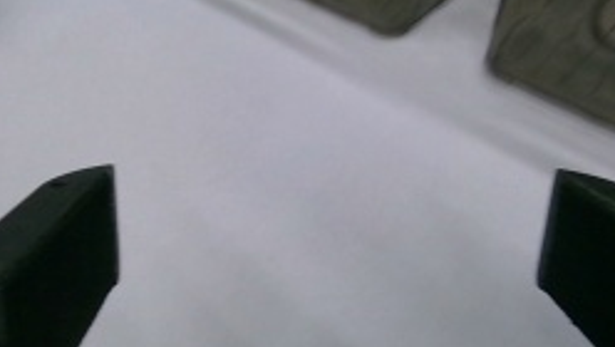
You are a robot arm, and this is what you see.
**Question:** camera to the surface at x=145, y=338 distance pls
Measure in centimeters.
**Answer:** 15.3cm, roughly.

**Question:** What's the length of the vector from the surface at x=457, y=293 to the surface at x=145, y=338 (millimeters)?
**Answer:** Just about 90mm.

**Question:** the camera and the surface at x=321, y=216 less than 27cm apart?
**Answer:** Yes.

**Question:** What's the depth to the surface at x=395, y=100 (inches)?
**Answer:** I'd say 8.2in.

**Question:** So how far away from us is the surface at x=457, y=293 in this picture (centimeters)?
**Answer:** 15.7cm.

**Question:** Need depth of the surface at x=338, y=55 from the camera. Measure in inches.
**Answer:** 9.0in, roughly.

